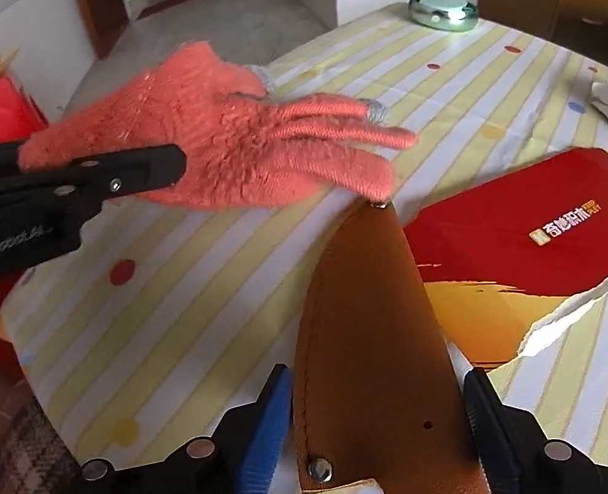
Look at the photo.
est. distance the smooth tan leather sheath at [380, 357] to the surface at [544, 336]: 63 millimetres
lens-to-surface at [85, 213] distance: 109 millimetres
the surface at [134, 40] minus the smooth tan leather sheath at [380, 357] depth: 1760 millimetres
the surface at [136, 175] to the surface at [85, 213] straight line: 31 millimetres
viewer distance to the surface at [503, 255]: 133 millimetres
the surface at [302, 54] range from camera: 285 millimetres
